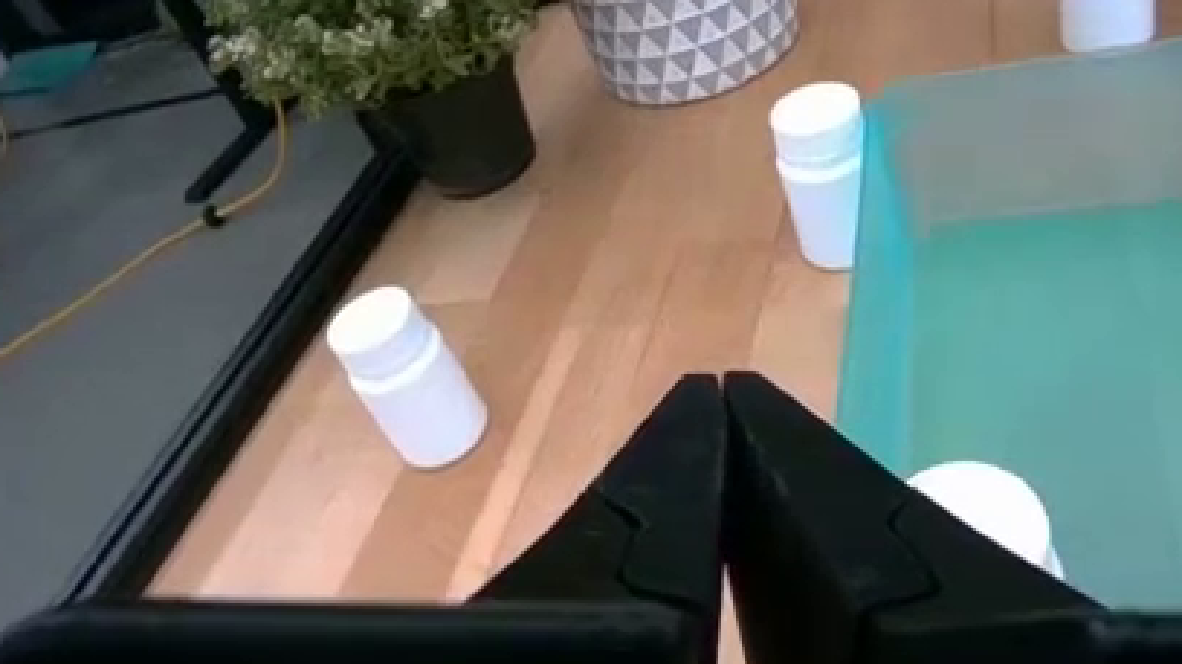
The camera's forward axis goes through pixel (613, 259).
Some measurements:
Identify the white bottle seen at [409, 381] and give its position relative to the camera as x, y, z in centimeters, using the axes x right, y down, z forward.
-8.0, 4.8, 36.8

